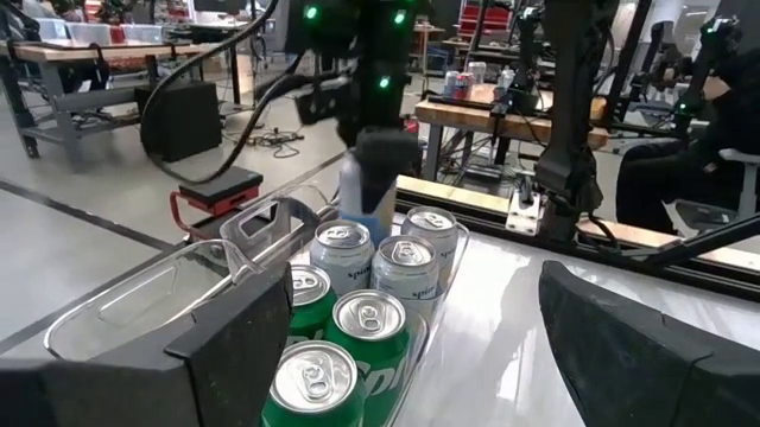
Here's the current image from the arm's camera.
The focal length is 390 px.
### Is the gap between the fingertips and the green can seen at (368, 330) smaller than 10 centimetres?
no

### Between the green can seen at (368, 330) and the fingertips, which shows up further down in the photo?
the green can seen at (368, 330)

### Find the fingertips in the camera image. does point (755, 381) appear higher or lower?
lower

